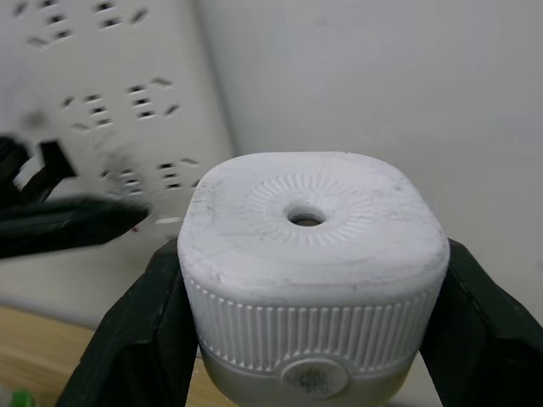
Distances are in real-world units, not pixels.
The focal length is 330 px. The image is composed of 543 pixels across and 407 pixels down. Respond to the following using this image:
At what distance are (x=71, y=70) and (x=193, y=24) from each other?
7.1 centimetres

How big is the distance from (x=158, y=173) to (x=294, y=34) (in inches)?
4.25

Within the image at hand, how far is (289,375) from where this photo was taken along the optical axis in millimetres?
65

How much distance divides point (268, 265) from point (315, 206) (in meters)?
0.025

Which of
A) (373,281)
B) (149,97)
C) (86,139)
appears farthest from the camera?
(86,139)

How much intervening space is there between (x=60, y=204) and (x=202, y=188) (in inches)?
4.34

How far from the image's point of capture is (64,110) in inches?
7.55

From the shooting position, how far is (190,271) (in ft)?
0.210

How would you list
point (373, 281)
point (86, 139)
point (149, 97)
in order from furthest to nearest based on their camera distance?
point (86, 139) > point (149, 97) > point (373, 281)

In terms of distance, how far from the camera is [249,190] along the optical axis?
0.277ft

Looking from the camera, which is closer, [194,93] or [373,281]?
[373,281]

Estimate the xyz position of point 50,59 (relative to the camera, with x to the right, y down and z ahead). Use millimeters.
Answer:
(-118, -77, 173)

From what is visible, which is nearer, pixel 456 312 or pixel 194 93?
pixel 456 312

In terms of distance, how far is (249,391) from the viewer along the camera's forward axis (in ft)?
0.228

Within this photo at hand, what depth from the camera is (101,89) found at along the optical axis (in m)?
0.174

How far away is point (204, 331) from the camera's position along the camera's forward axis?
0.069m

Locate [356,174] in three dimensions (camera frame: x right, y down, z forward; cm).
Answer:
(2.3, -0.8, 8.9)

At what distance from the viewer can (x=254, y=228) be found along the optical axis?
0.071m

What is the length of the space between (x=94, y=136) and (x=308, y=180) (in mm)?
161

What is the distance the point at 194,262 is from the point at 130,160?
0.513 ft

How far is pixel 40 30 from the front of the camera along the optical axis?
16.5cm

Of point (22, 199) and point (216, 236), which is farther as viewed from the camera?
point (22, 199)

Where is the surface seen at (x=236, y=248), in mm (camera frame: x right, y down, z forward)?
(-7, 9, 65)
